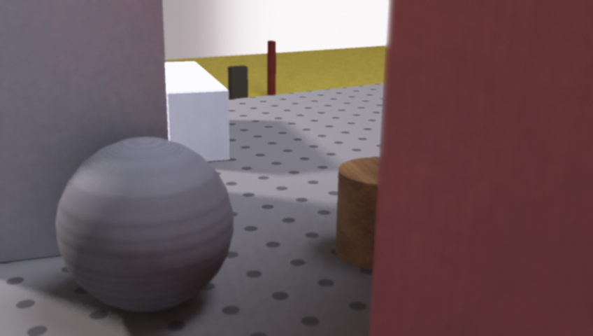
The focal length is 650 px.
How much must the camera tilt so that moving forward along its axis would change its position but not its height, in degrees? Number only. 18
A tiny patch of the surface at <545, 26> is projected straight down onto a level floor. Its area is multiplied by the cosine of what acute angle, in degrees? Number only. 90
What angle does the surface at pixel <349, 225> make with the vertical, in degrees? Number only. 0
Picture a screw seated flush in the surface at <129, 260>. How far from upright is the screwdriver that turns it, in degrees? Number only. 90
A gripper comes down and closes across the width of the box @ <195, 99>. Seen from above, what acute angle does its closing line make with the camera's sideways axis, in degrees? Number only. 18
